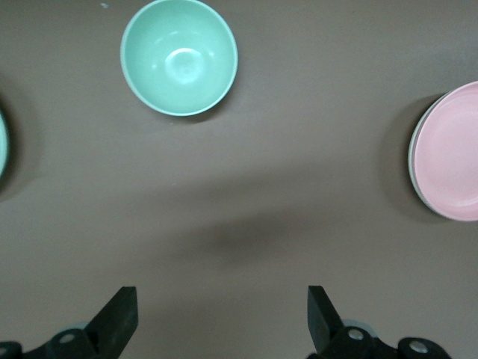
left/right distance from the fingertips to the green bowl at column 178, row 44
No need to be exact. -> Best guess: 3 in left.
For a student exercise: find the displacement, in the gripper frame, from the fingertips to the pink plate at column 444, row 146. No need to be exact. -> I'd say 12 in right, 4 in up and 11 in forward.
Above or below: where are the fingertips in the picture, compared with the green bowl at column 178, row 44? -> In the picture, the fingertips are below the green bowl at column 178, row 44.
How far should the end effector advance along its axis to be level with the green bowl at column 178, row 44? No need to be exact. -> Around 9 in to go.
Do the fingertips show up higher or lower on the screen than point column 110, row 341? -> The fingertips are higher in the picture.
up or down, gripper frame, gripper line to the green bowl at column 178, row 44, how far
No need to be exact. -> A correction of 9 in up.
